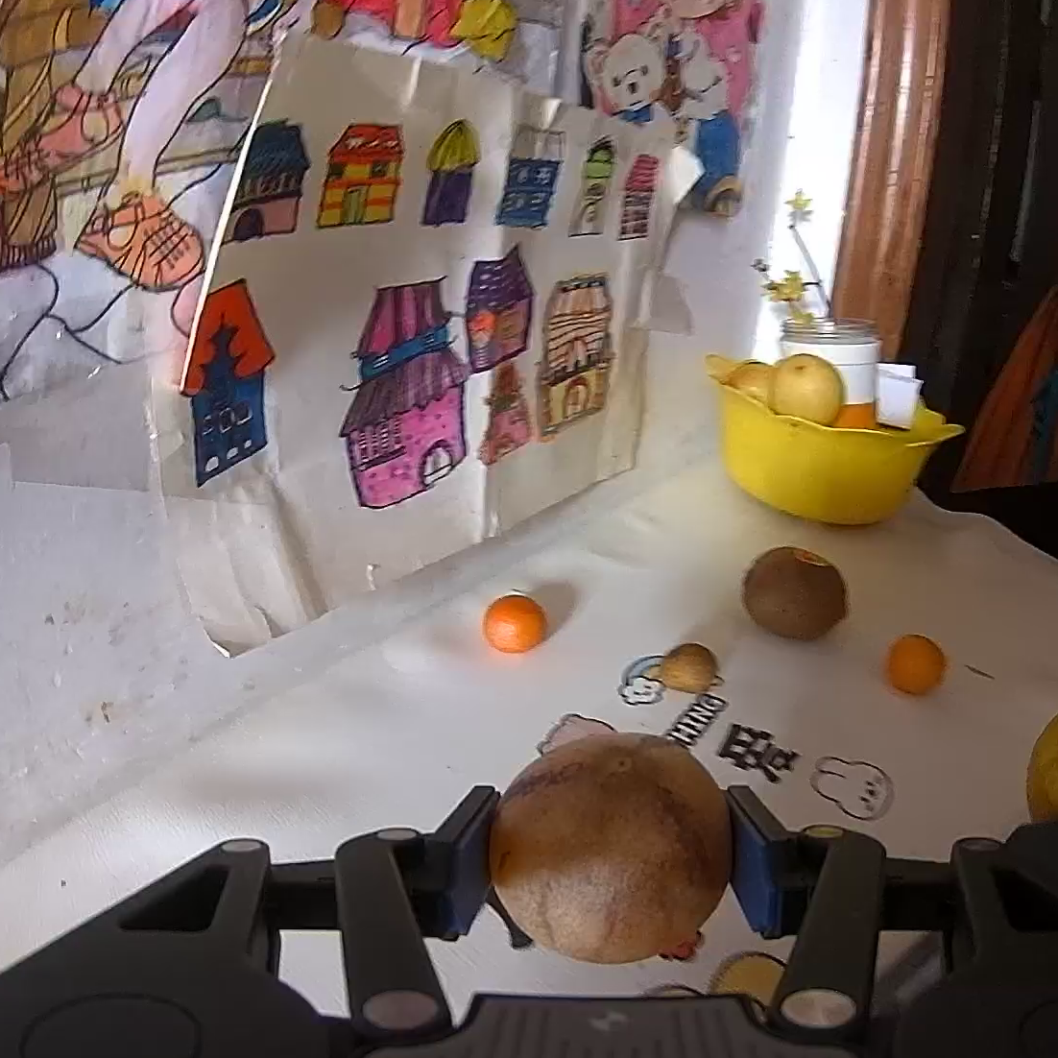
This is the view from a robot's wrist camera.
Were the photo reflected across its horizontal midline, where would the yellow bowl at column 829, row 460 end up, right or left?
right
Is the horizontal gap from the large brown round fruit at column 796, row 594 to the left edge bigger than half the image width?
yes
